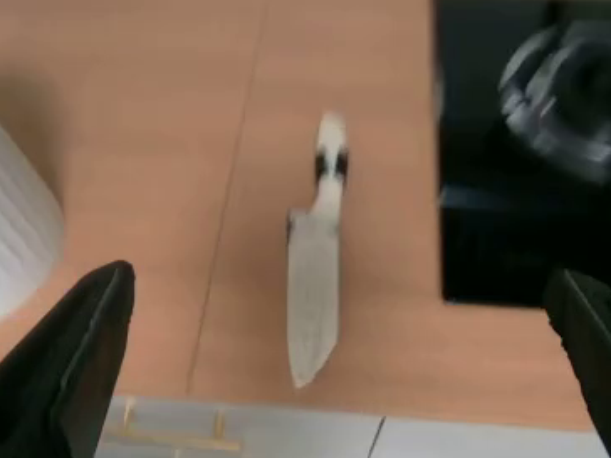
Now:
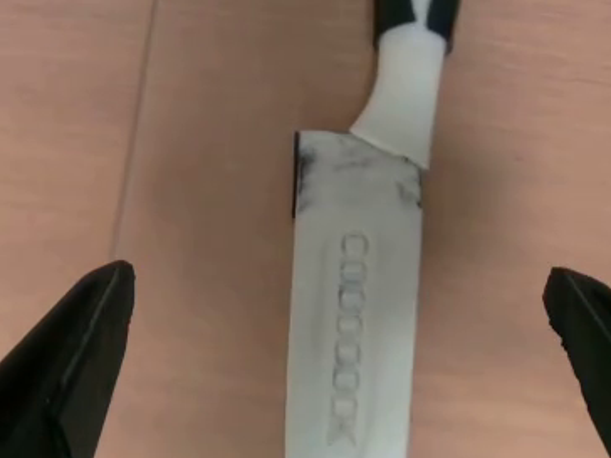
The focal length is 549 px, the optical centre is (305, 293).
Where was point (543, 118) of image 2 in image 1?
[391, 209]
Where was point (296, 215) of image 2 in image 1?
[287, 246]
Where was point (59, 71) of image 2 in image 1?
[185, 201]
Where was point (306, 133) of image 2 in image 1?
[292, 209]
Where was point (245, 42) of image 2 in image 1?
[264, 188]
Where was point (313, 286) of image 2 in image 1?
[295, 270]
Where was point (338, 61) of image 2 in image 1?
[303, 193]
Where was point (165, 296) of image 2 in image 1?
[231, 282]
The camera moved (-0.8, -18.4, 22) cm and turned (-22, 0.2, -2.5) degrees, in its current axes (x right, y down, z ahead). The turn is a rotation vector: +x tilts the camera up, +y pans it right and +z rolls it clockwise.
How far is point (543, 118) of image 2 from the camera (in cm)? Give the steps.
Match in image 1: (391, 209)
Lens distortion: small
Corrected for the turn = (391, 209) rotated by (22, -0.2, 2.5) degrees = (411, -28)
Disparity in y = -28 - 118 = -146 px
Pixels from centre = -28 - 293 = -321 px
Depth = (focal length * move down - pixels from centre * move ahead) / disparity = (549 * (-18.4) - (-321) * 22) / (-146) = (-10101.6 - (-7062)) / (-146) = -3039.6 / (-146) = 20.8 cm
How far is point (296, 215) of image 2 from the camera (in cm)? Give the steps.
Match in image 1: (287, 246)
Lens distortion: small
Corrected for the turn = (287, 246) rotated by (22, -0.2, 2.5) degrees = (290, 14)
Disparity in y = 14 - 215 = -201 px
Pixels from centre = 14 - 293 = -279 px
Depth = (focal length * move down - pixels from centre * move ahead) / disparity = (549 * (-18.4) - (-279) * 22) / (-201) = (-10101.6 - (-6138)) / (-201) = -3963.6 / (-201) = 19.7 cm
